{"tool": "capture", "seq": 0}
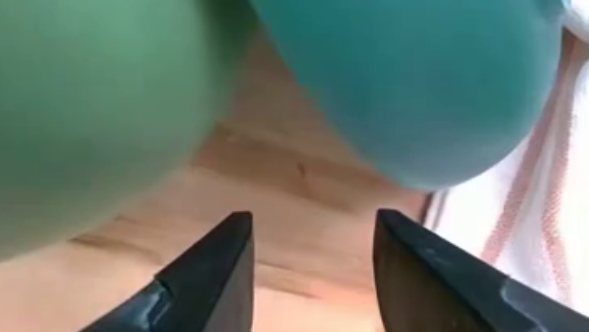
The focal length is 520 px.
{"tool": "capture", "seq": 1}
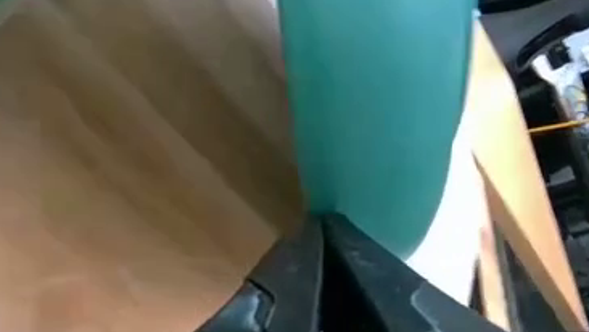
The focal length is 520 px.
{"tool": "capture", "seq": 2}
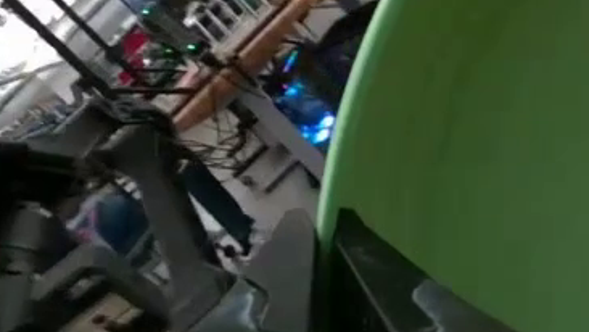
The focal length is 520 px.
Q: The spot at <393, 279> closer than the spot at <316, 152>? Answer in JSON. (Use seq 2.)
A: {"result": true}
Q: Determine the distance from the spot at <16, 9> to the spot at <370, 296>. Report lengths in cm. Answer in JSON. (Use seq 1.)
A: {"result_cm": 13.2}
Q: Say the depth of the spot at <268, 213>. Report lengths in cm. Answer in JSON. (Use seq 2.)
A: {"result_cm": 275.7}
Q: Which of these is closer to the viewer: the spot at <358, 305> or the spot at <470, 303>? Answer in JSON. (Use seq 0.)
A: {"result": "spot at <470, 303>"}
